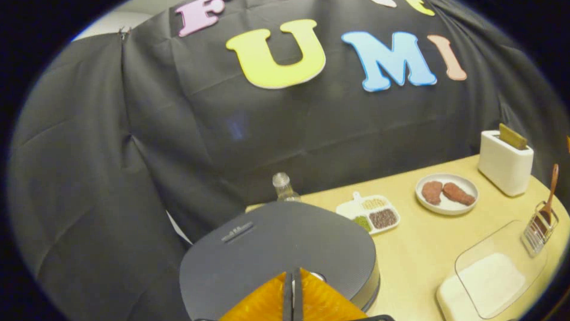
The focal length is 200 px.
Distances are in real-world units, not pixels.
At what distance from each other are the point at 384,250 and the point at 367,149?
47.3 cm

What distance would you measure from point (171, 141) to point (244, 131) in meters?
0.297

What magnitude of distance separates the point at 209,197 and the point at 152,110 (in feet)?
1.580

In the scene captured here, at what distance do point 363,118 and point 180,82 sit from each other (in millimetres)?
723

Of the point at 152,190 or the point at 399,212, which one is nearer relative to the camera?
the point at 399,212

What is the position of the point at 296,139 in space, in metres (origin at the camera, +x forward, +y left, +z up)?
(0.707, -0.042, 0.088)

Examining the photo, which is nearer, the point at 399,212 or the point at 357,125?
the point at 399,212

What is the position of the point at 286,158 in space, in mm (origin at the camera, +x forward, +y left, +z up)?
(731, -7, 7)

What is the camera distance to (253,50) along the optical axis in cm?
59.4

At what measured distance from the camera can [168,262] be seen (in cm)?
51.0

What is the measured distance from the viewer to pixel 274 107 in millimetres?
665

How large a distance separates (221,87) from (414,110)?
0.764m

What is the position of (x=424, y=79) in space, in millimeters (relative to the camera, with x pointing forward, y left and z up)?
(581, -575, 420)

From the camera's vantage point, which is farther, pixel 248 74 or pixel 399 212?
pixel 248 74

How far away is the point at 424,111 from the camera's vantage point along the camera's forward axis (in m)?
0.634

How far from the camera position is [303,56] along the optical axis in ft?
1.989

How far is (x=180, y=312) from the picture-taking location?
39.8 centimetres

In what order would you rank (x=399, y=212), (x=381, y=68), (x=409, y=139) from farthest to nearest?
(x=409, y=139), (x=381, y=68), (x=399, y=212)

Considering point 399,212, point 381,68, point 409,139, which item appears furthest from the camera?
point 409,139

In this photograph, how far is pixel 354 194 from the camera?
24.95 inches

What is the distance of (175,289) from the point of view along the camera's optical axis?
1.498ft

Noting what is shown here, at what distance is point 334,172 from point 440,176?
0.432 metres

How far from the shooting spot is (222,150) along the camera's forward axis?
0.707 metres
